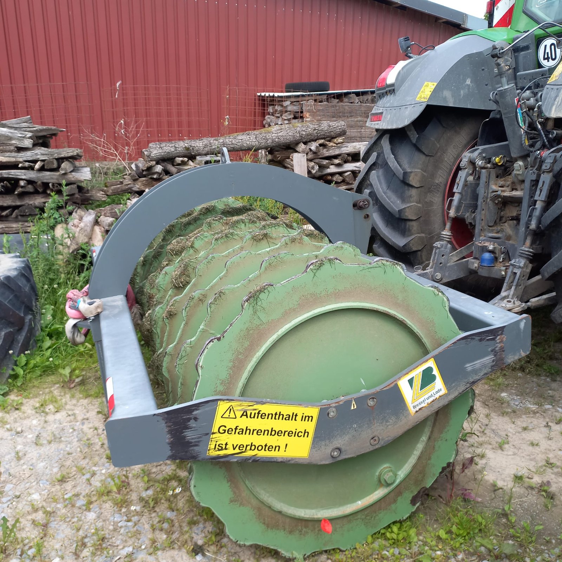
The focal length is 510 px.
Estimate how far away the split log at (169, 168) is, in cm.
587.1
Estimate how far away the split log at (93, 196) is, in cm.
544.5
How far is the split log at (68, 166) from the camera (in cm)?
521.1
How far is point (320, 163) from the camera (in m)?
6.49
